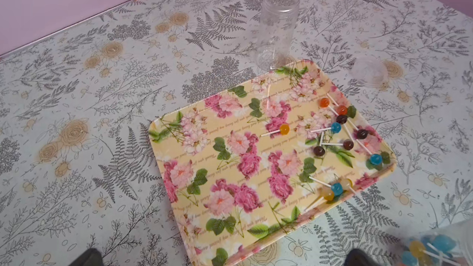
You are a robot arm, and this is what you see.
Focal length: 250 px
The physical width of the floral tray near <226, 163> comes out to 293 millimetres.
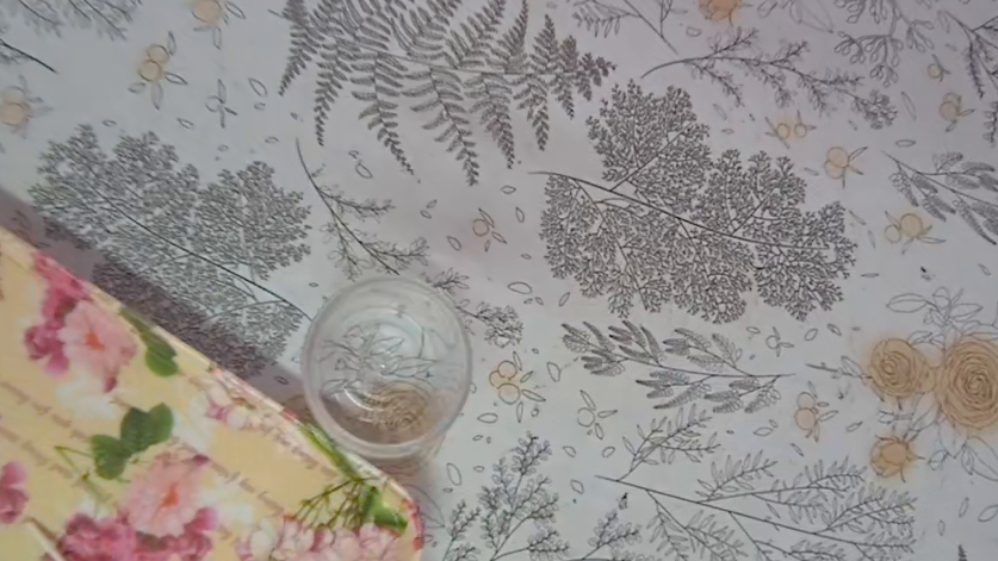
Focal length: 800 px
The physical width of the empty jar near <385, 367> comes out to 76 millimetres.
